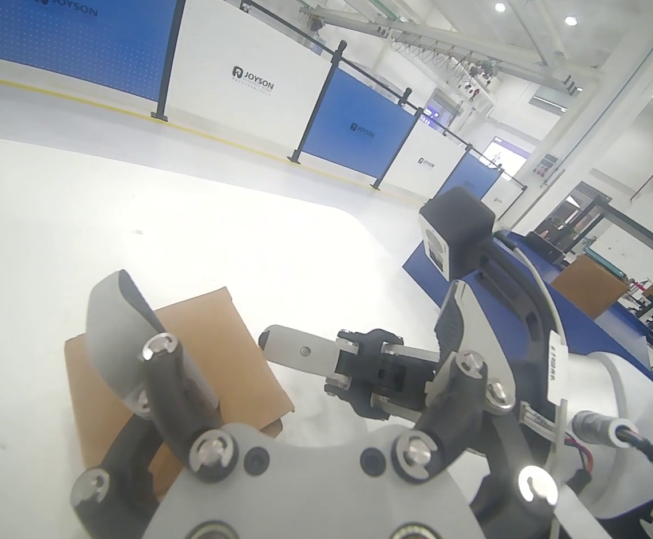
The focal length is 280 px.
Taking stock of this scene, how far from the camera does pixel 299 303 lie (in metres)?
0.349

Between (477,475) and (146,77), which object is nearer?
(477,475)

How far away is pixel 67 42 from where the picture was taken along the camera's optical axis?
6.103ft

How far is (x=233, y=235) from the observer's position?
0.395m

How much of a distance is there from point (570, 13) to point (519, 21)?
2.916 ft

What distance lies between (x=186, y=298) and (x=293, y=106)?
3.199 meters

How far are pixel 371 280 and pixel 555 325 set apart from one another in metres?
0.352

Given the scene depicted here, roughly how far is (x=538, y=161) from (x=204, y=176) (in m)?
6.016

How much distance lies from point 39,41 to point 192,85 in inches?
45.85

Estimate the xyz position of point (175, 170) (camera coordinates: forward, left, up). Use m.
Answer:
(1.929, 1.092, 0.719)

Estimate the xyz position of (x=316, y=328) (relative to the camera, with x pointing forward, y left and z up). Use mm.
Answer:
(328, 12, -71)

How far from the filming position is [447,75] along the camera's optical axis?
5.683m

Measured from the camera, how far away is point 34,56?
1825mm

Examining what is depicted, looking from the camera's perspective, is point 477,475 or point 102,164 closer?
point 477,475

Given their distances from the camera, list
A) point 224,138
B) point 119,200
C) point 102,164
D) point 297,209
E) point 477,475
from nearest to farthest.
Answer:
1. point 477,475
2. point 119,200
3. point 102,164
4. point 297,209
5. point 224,138

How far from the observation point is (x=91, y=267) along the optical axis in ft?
0.812

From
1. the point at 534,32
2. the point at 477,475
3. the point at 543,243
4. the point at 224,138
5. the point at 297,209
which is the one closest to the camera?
the point at 477,475

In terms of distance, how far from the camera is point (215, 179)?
6.891 ft

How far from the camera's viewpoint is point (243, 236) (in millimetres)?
405

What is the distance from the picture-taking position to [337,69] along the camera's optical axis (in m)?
2.828

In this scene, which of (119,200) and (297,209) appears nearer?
(119,200)

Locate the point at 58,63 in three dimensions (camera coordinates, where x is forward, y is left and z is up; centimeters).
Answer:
(192.4, 215.0, 165.0)

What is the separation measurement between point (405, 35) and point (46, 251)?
23.867ft
